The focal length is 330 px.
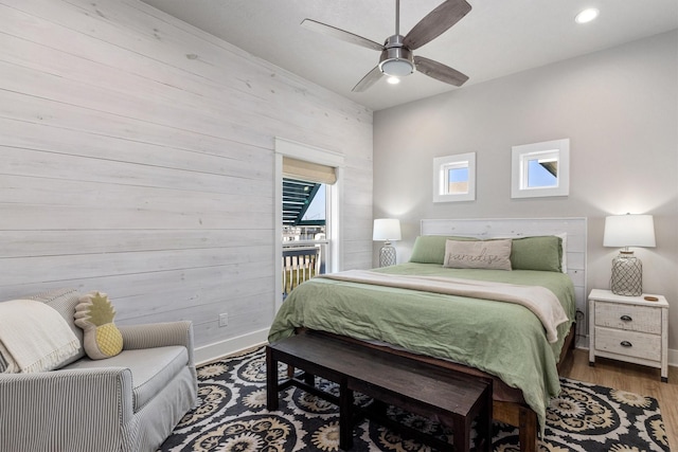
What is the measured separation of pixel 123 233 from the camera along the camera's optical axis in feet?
7.88

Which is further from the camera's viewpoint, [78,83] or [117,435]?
[78,83]

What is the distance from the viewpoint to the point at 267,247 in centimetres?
339

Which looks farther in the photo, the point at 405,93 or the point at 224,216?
the point at 405,93

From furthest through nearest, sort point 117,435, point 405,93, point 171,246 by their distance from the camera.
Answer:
1. point 405,93
2. point 171,246
3. point 117,435

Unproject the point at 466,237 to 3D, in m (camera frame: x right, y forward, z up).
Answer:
(1.48, 3.84, -0.13)

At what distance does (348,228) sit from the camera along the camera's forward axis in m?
4.45

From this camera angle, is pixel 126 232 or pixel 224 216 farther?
pixel 224 216

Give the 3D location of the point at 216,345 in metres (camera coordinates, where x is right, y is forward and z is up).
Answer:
(-1.09, 2.96, -1.07)

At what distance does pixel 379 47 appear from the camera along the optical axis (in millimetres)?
2133

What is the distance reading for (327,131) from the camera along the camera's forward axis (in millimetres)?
4098

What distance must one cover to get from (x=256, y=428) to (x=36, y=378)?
42.9 inches

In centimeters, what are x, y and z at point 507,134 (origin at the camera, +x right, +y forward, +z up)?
(190, 373, 102)

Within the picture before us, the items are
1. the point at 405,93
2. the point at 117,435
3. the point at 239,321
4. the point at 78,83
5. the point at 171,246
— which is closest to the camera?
the point at 117,435

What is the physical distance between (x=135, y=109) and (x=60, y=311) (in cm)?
149

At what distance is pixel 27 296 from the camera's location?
6.28ft

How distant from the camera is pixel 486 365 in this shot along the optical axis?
5.39 ft

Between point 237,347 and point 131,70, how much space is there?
2475 millimetres

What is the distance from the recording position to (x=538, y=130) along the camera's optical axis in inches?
139

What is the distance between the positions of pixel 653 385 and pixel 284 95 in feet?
13.3

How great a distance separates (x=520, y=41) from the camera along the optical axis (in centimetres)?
304

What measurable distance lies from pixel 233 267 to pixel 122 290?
0.92 m

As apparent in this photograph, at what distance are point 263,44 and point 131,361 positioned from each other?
2775mm
